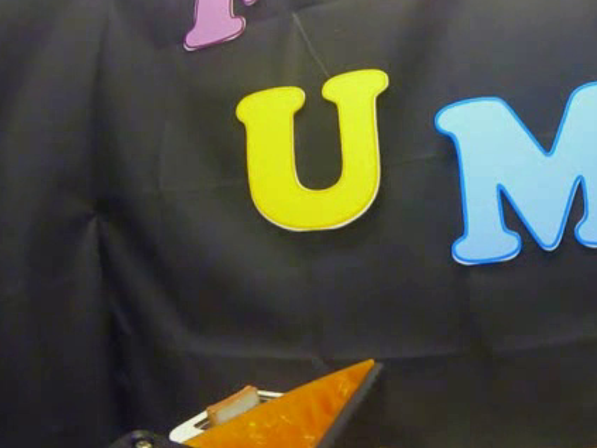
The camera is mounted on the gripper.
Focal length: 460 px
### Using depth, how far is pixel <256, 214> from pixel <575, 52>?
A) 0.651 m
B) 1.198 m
A

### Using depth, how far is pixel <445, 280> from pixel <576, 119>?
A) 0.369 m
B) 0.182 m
A

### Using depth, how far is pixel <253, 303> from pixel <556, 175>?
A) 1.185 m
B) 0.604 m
B

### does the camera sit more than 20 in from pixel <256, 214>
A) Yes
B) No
A

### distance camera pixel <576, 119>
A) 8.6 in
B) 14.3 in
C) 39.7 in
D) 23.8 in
D

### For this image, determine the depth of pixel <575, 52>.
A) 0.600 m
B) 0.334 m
A

